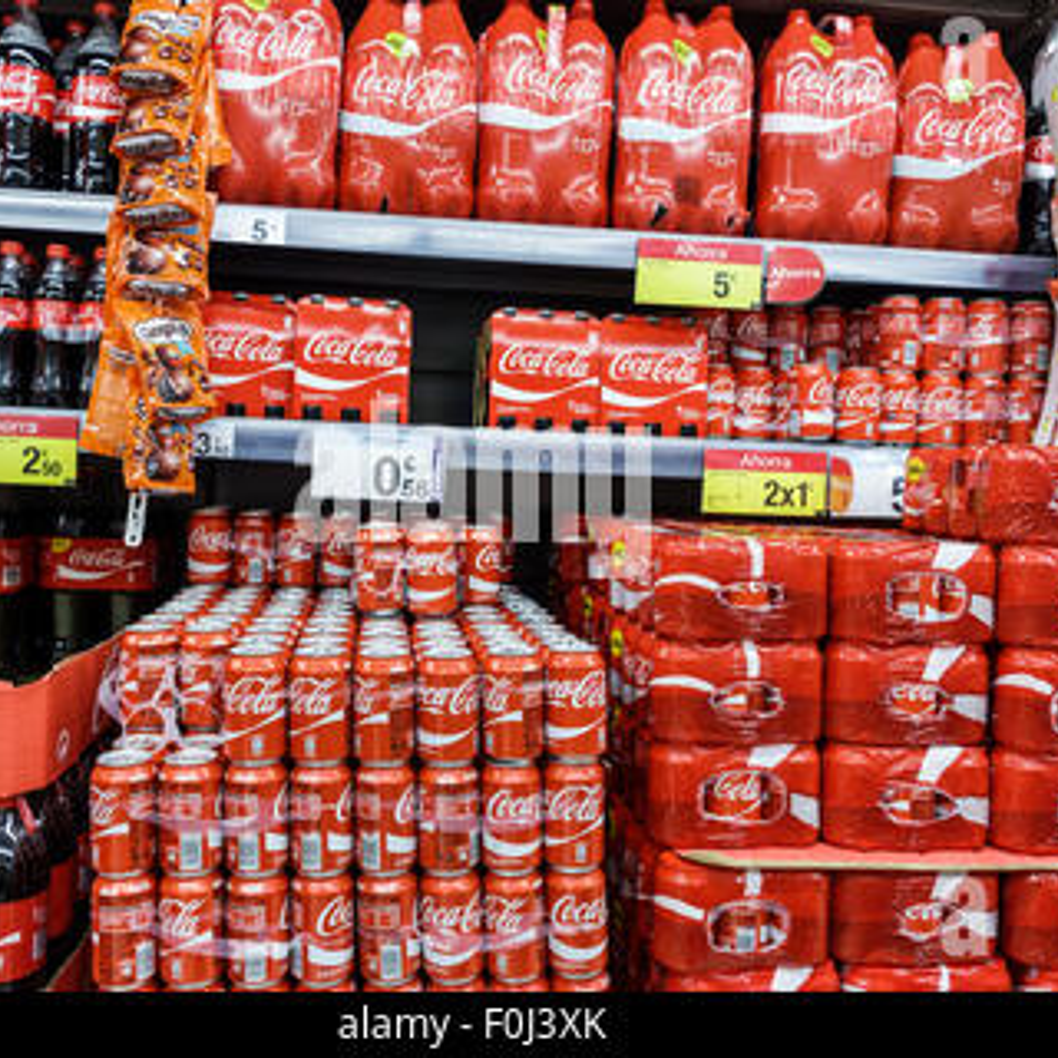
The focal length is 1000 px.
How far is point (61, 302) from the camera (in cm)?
133.2
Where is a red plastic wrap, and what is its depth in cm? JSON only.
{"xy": [957, 147], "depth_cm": 136.7}
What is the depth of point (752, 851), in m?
1.05
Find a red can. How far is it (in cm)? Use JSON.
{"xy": [120, 814], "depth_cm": 95.0}
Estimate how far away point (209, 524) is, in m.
1.45
